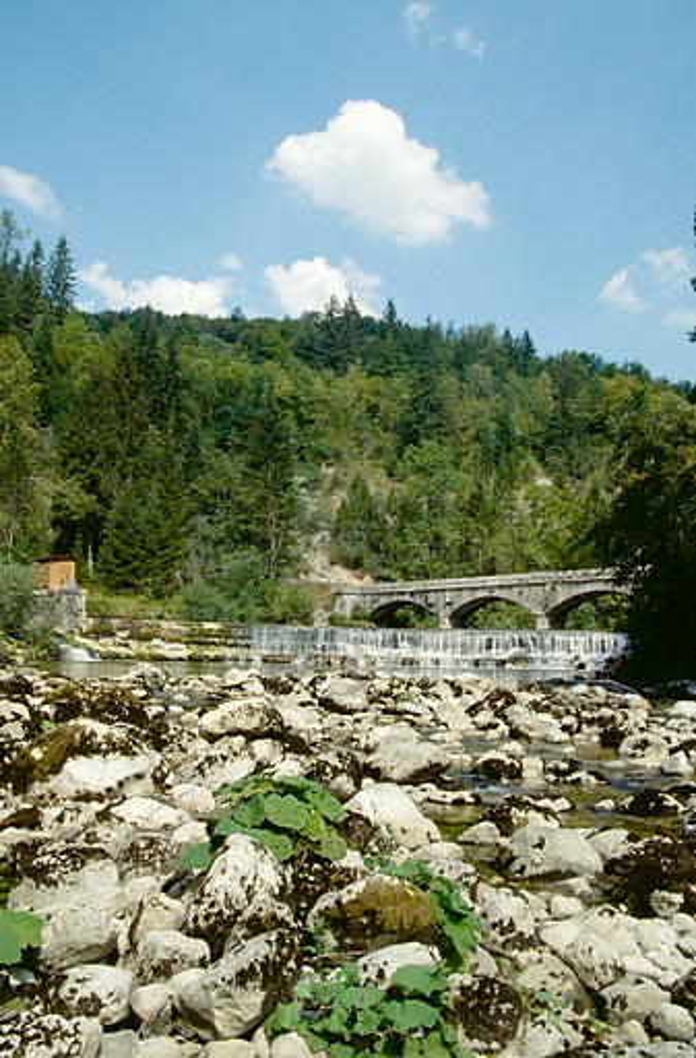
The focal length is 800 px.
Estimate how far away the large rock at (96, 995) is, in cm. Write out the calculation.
Edges: (48, 993), (131, 993)
Real size ~ 38.3 cm
Size in pixels = 131 - 48 = 83 px
Distance = focal length * real size / size in pixels = 800 * 38.3 / 83 = 369.2 cm
